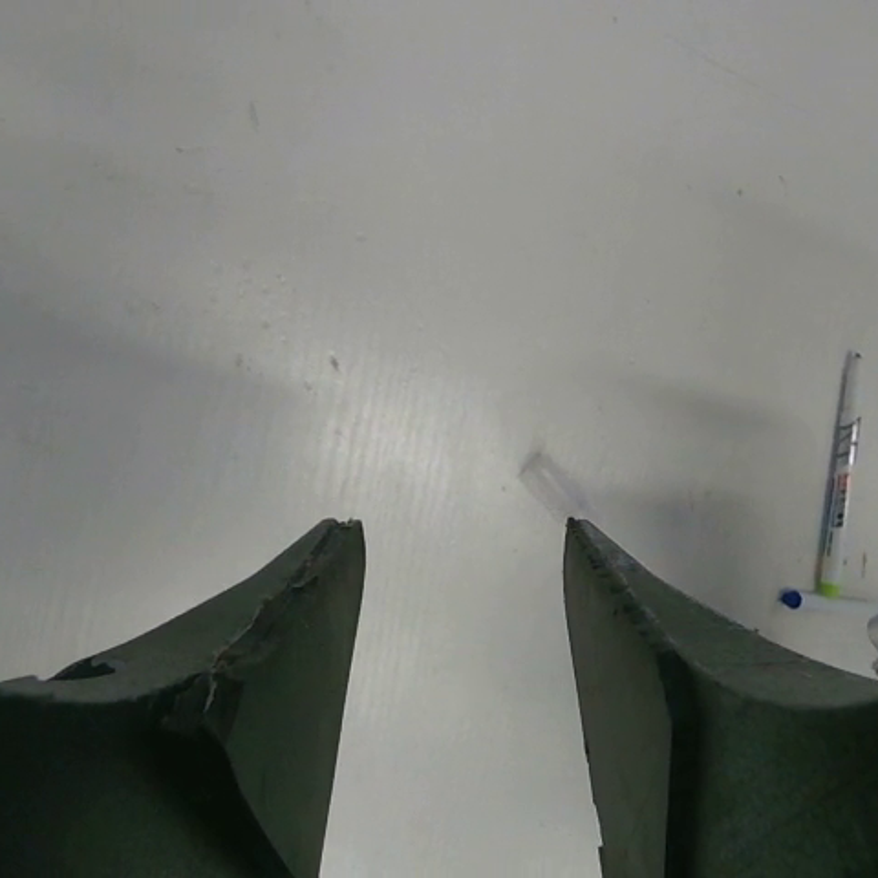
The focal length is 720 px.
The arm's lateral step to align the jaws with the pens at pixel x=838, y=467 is 19.9 centimetres right.
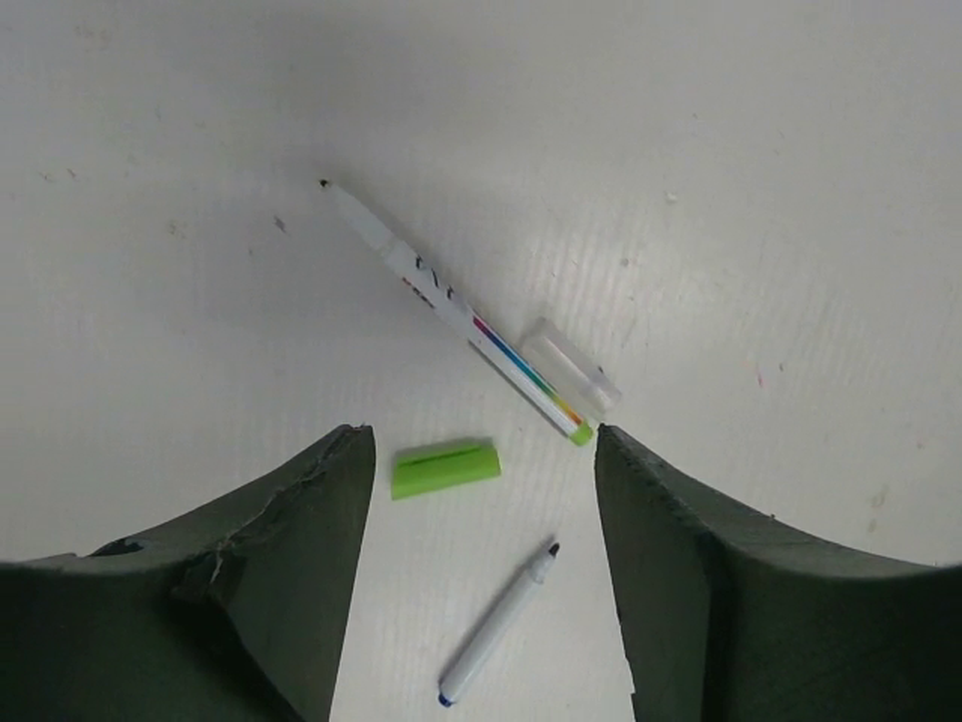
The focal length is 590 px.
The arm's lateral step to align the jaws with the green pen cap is 1.4 centimetres left.
